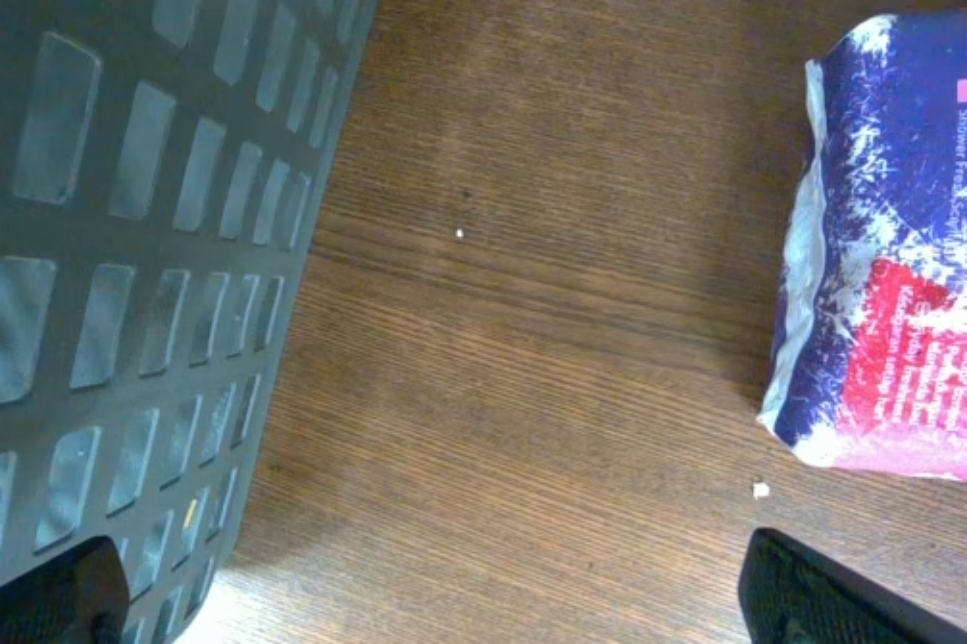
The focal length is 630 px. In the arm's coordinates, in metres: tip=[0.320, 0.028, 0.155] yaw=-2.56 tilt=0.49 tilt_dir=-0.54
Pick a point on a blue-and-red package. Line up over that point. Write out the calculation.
Blue-and-red package: at (927, 252)
Spot straight below the gripper: (527, 423)
Gap right in the picture ≈ 0.114 m
Gap up in the picture ≈ 0.060 m
Picture right, in the arm's axes = (cos(yaw), sin(yaw)) = (cos(-2.56), sin(-2.56)) = (-0.836, -0.549)
Picture up, in the arm's axes = (-sin(yaw), cos(yaw)) = (0.549, -0.836)
Move = gap right · picture right + gap up · picture up = 0.114 · (-0.836, -0.549) + 0.060 · (0.549, -0.836) = (-0.062, -0.113) m
Goal = tip + move = (0.320, 0.028) + (-0.062, -0.113) = (0.258, -0.085) m
Length of the move = √((-0.062)² + (-0.113)²) = 0.129 m
Lined up before moving (within 0.02 m)? 0.129 ≥ 0.02, so no
